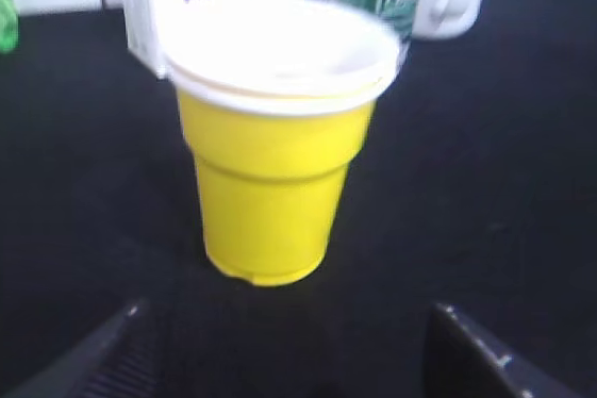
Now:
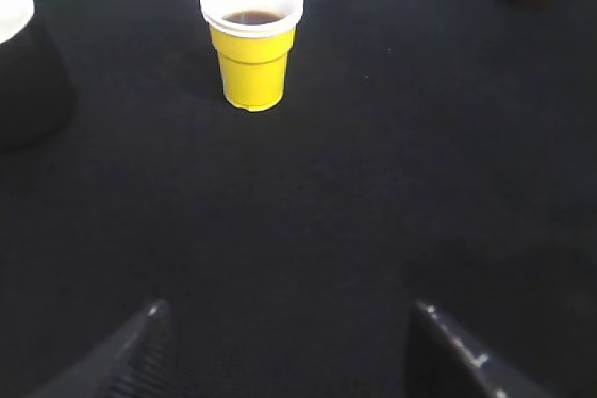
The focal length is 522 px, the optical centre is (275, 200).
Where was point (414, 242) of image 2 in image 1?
out of view
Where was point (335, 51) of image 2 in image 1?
[424, 173]
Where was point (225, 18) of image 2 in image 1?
[214, 84]
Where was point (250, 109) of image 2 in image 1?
[256, 280]
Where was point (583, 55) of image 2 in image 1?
out of view
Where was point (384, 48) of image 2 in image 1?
[516, 172]
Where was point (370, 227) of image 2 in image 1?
out of view
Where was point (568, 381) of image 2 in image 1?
out of view
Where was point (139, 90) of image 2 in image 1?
[24, 232]
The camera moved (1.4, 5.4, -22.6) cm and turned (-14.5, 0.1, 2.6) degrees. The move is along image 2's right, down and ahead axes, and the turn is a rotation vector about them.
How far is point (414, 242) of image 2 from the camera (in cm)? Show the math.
Same point in image 1: out of view, so can't triangulate
Depth: about 33.3 cm
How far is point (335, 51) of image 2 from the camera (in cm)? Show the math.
Same point in image 1: (424, 173)
Lens distortion: small
Corrected for the turn = (424, 173) rotated by (14.5, -0.1, -2.6) degrees = (426, 29)
Disparity in x = 426 - 335 = 91 px
Pixels from centre = 426 - 275 = 151 px
Depth = (focal length * move right - pixels from centre * move ahead) / disparity = (522 * 1.4 - 151 * (-22.6)) / 91 = (730.8 - (-3412.6)) / 91 = 4143.4 / 91 = 45.5 cm
